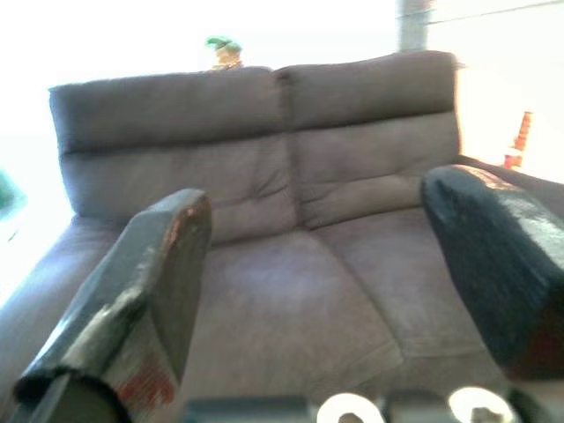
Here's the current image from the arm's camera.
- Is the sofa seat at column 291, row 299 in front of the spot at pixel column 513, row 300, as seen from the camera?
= No
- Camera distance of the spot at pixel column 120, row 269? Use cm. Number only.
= 6.0
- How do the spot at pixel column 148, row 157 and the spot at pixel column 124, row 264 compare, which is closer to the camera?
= spot at pixel column 124, row 264
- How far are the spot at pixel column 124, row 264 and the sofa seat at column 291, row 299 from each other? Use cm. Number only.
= 74.9
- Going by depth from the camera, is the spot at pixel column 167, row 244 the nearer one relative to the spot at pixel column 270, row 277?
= Yes
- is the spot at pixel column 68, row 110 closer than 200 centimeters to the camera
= Yes
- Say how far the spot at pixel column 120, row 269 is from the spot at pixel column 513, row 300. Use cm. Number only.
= 7.2
